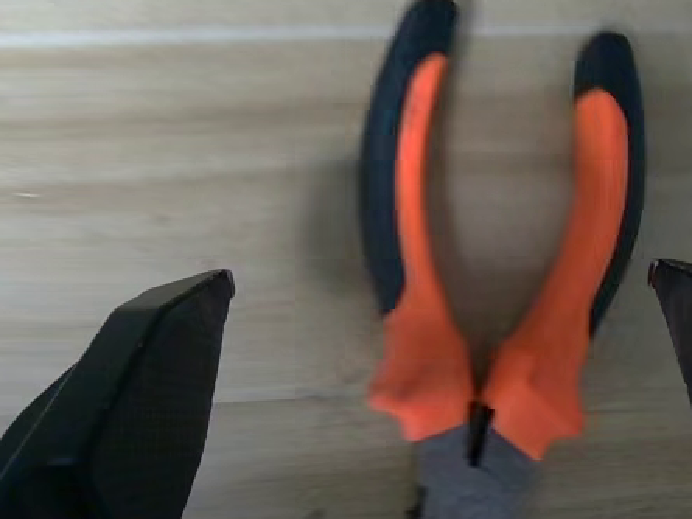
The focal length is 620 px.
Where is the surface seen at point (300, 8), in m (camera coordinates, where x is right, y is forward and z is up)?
(-0.010, 0.139, 0.058)

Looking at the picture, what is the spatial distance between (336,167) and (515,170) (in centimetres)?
4.1

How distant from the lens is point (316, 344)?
0.14 meters

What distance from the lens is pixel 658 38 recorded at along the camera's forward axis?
14.1 cm

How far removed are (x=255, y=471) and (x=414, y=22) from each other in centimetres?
10.4

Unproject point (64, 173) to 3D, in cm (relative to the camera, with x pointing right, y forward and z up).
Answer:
(-6.1, 13.6, 1.9)

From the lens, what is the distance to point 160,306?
81 millimetres

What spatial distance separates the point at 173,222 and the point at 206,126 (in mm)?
23

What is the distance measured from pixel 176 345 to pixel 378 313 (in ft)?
0.21

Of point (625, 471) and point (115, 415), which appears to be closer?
point (115, 415)

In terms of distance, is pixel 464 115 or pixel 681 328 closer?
pixel 681 328

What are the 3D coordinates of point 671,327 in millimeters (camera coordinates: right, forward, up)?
(53, 96, -11)

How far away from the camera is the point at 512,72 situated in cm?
13.9

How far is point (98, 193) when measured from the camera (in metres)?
0.14

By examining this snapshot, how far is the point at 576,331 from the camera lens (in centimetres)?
12.1

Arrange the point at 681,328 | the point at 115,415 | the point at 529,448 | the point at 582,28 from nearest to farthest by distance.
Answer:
1. the point at 115,415
2. the point at 681,328
3. the point at 529,448
4. the point at 582,28

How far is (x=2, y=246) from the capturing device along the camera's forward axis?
135 mm

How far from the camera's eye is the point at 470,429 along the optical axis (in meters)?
0.12

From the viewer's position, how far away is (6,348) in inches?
5.32

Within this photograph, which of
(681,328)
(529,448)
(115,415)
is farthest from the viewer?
(529,448)

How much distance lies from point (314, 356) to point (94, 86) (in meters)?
0.08

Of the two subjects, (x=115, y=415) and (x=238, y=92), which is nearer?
(x=115, y=415)
